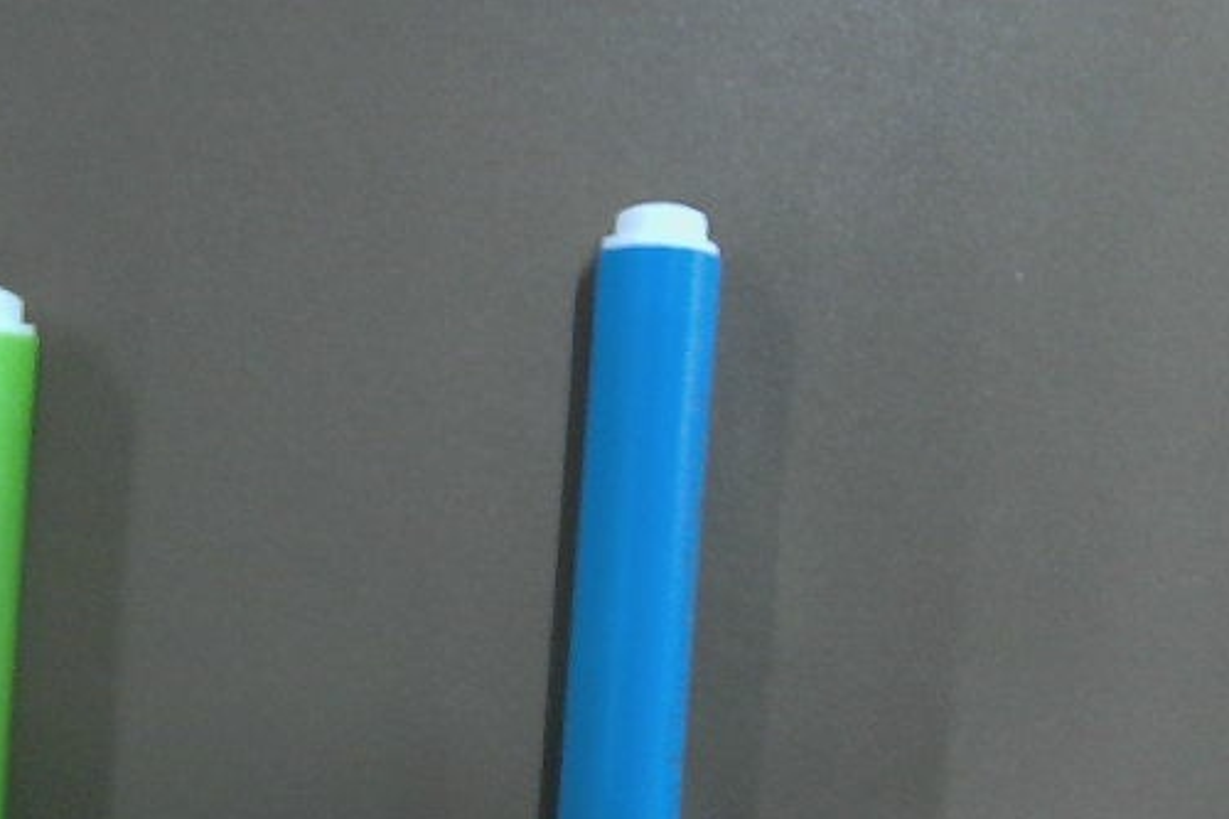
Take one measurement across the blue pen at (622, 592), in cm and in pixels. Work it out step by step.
True size ≈ 1.5 cm
Opposite edges: (576, 589), (693, 598)
Apparent size = √((693 − 576)² + (598 − 589)²) = 117 px
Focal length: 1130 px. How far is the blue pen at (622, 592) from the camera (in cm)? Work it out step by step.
Distance from the camera = focal length × true size ÷ apparent size = 1130 × 1.5 ÷ 117 = 14.5 cm
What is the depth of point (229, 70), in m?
0.152
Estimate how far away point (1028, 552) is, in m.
0.153
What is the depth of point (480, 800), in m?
0.150
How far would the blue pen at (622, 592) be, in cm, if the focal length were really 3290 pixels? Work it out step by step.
Distance from the camera = focal length × true size ÷ apparent size = 3290 × 1.5 ÷ 117 = 42.2 cm
